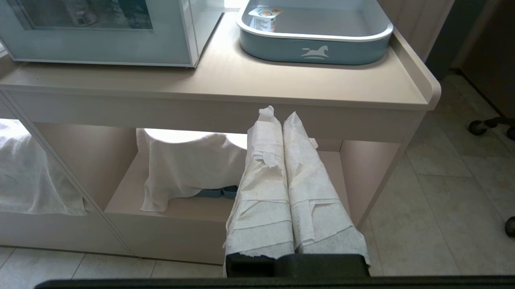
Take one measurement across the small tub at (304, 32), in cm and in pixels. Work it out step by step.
Physical size ~ 31.1 cm
Edge pixels: (241, 32), (392, 32)
Apparent size = 392 - 241 = 151 px
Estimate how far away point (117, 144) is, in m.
0.90
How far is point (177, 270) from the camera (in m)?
1.08
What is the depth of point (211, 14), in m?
0.61
